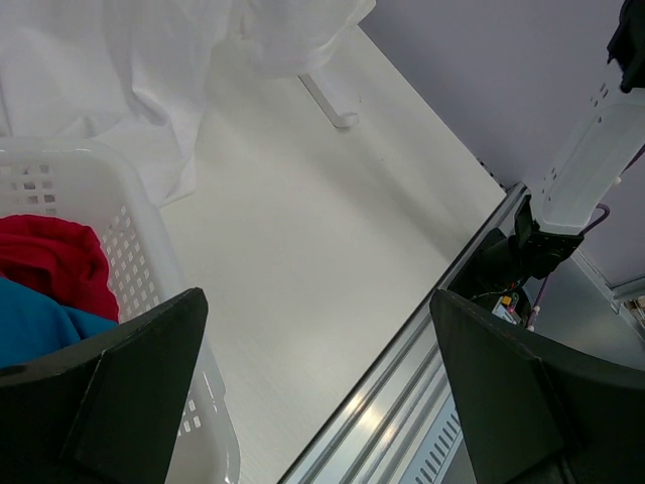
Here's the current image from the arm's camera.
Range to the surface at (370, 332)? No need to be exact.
Approx. 44 cm.
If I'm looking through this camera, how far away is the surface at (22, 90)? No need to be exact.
Approx. 38 cm.
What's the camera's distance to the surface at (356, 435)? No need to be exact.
Approx. 38 cm.
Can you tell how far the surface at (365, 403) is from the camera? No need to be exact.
Approx. 40 cm.
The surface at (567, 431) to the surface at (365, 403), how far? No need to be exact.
Approx. 35 cm.
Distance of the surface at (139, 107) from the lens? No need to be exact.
Approx. 42 cm.
